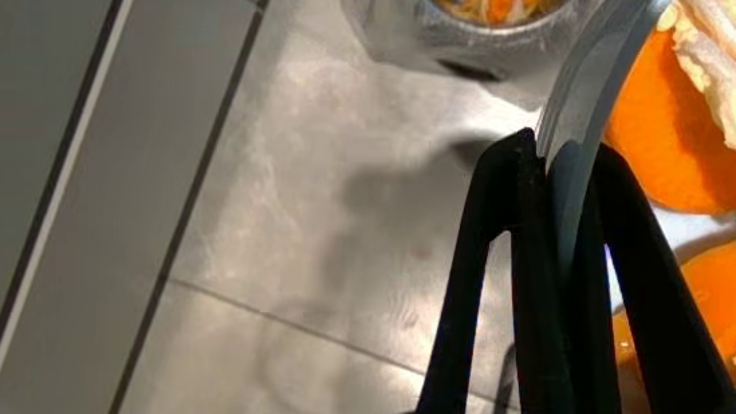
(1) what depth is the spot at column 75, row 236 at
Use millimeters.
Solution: 770 millimeters
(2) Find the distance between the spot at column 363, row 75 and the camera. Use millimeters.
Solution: 1096 millimeters
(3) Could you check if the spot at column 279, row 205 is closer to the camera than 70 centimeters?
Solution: no
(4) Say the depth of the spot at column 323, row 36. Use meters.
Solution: 1.100 meters
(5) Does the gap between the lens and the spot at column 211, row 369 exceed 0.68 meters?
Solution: yes
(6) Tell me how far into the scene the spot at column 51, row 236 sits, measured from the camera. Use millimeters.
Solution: 725 millimeters
